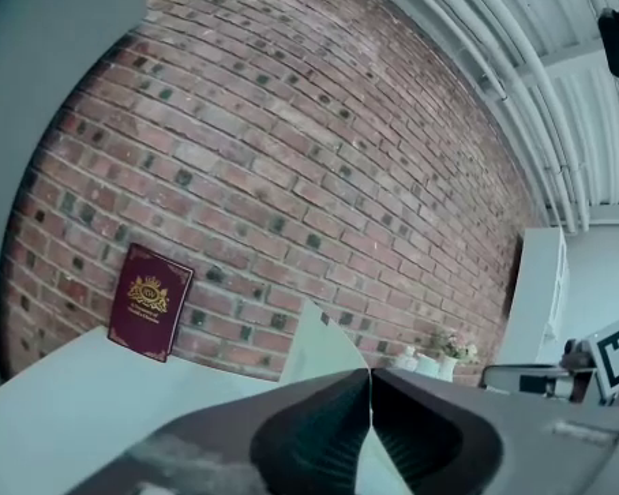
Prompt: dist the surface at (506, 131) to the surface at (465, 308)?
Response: about 1383 millimetres

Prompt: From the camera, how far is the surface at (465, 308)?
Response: about 775 millimetres

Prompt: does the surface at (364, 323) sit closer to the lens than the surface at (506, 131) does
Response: yes

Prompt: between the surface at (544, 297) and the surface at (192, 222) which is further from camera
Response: the surface at (544, 297)

